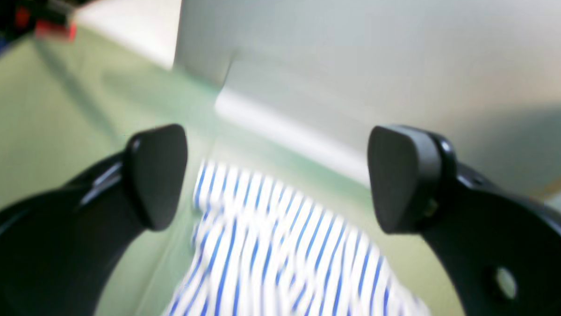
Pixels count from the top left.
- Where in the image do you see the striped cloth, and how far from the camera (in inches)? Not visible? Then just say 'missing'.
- 275,248, 13.3 in
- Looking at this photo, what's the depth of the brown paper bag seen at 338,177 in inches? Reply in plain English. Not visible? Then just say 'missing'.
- missing
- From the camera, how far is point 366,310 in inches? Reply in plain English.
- Seen from the camera, point 366,310 lies at a depth of 12.8 in.
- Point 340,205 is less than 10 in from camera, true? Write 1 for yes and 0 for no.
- 0
